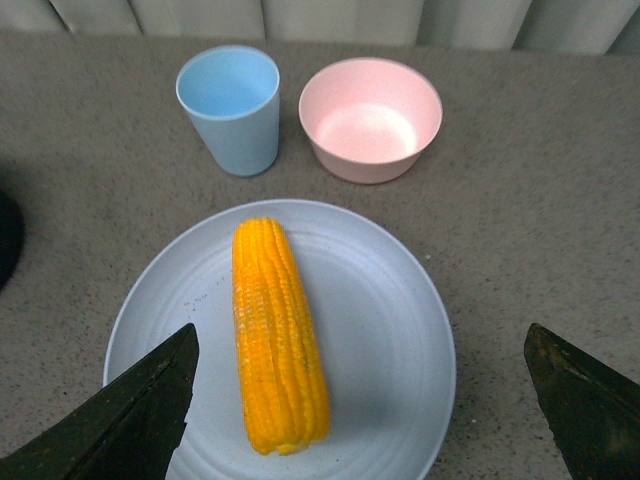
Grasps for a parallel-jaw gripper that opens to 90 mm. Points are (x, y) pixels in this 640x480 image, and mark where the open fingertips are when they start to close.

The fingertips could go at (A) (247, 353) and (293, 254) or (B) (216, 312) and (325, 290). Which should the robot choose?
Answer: B

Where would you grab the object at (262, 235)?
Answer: [[222, 337], [326, 315]]

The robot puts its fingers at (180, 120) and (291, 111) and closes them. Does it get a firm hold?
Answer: Yes

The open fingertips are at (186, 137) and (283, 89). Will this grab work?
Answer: Yes

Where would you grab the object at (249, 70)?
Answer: [[179, 123], [290, 99]]

